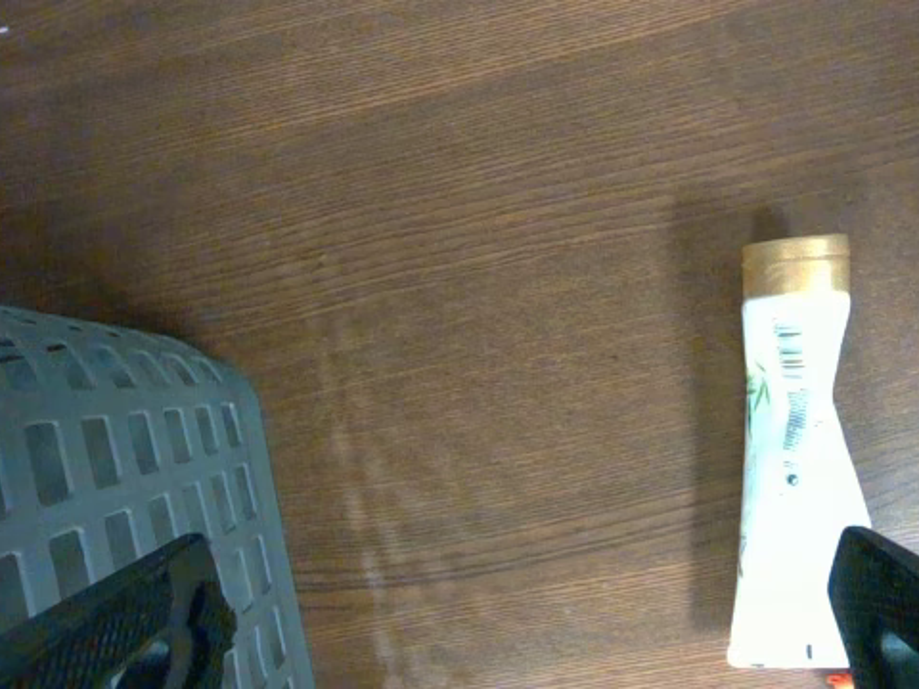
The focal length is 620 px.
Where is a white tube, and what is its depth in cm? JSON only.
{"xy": [805, 500], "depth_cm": 29.7}
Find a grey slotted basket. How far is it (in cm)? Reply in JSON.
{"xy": [90, 443], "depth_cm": 21.5}
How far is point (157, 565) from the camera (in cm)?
8.2
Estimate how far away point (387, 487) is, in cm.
35.5
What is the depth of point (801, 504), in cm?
29.7
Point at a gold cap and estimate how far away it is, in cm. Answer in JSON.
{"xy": [801, 265], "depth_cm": 29.1}
